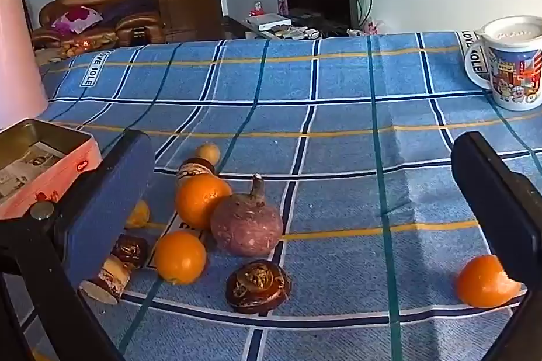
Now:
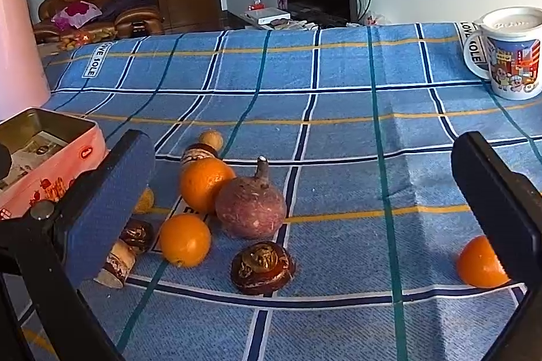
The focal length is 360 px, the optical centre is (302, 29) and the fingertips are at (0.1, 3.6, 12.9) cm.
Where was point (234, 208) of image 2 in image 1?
[229, 227]
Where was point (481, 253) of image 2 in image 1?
[481, 273]
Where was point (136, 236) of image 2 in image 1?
[130, 252]
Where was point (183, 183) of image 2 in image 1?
[178, 198]
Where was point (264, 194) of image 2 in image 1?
[260, 213]
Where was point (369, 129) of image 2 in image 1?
[368, 142]
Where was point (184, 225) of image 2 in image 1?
[180, 242]
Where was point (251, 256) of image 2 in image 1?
[246, 276]
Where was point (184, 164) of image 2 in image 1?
[180, 179]
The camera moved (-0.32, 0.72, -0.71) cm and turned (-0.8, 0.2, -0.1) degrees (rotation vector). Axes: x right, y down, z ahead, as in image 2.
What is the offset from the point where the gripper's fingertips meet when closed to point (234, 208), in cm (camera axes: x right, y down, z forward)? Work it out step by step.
In image 1: (229, 227)
Lens distortion: too large to triangulate
Estimated depth ≈ 21.5 cm
Right of the camera ≈ -4.5 cm
Down from the camera ≈ 11.9 cm
From the fingertips = (right, down, depth) - fingertips = (-4.5, 11.9, 21.5) - (0.1, 3.6, 12.9) = (-4.6, 8.3, 8.6) cm
Between the fingers? no
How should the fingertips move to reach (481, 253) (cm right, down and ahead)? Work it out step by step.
In image 1: (481, 273)
Lens distortion: too large to triangulate
Estimated depth ≈ 15.8 cm
Right of the camera ≈ 10.3 cm
Down from the camera ≈ 12.8 cm
From the fingertips = (right, down, depth) - fingertips = (10.3, 12.8, 15.8) - (0.1, 3.6, 12.9) = (10.2, 9.2, 2.9) cm
Between the fingers? no
